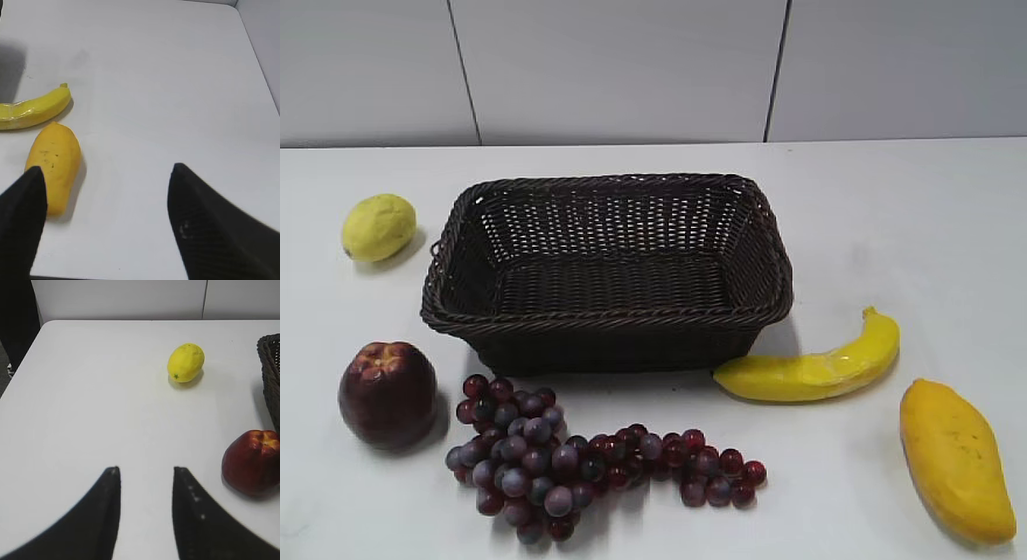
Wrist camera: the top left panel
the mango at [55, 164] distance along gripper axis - 0.174 m
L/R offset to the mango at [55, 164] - Left by 0.056 m
